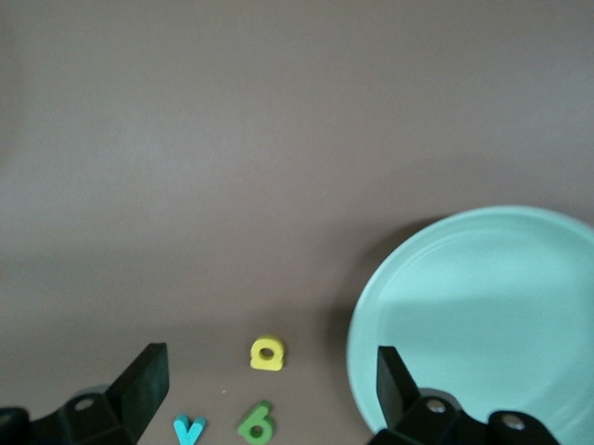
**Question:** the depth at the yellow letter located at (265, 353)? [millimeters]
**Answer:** 280 millimeters or so.

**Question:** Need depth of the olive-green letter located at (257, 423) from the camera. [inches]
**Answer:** 11.0 inches or so.

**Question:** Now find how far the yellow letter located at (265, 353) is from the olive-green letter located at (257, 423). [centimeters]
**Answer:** Just about 5.5 centimeters.

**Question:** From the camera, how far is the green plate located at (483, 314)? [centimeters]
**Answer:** 25.7 centimeters, roughly.

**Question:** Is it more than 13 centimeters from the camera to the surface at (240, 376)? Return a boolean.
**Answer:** true

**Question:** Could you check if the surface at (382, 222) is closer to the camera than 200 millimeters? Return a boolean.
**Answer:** false

